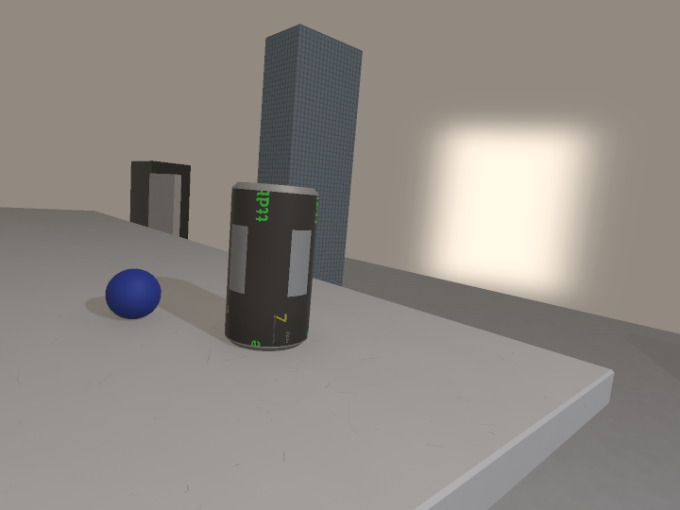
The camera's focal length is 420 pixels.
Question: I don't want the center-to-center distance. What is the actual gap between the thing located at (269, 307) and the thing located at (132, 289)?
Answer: 2.6 in.

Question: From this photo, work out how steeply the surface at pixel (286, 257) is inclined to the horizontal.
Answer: 90°.

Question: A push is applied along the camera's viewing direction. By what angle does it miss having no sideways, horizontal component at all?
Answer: 83°.

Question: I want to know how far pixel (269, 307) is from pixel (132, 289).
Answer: 4.8 in.

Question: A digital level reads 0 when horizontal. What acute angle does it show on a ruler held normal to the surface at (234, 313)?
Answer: 0°.

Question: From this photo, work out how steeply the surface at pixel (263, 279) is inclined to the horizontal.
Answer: 90°.

